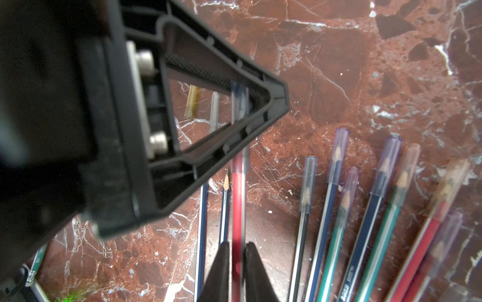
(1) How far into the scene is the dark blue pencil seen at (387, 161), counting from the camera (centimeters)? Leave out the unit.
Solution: 13.3
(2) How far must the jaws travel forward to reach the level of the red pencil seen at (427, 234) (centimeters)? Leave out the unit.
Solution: 2.2
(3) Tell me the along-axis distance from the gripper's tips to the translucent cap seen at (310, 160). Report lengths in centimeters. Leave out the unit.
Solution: 6.9
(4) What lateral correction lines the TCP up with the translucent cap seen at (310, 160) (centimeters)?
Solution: right by 6.5
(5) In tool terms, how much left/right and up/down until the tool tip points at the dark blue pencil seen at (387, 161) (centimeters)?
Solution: right by 11.8; up by 2.2
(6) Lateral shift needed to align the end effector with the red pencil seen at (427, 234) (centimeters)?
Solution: right by 13.5
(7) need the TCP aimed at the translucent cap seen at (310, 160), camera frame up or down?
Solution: up
